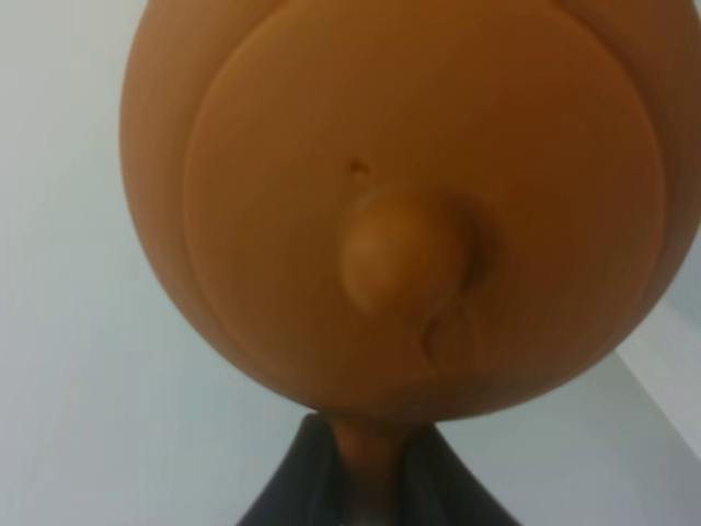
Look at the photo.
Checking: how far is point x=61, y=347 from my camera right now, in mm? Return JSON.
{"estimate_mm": 284}
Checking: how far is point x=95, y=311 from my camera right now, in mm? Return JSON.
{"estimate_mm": 285}
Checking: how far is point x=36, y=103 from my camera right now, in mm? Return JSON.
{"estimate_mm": 283}
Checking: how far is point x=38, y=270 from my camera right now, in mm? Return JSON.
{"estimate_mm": 282}
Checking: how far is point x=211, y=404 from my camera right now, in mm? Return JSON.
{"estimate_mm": 287}
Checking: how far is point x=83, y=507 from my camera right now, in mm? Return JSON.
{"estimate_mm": 289}
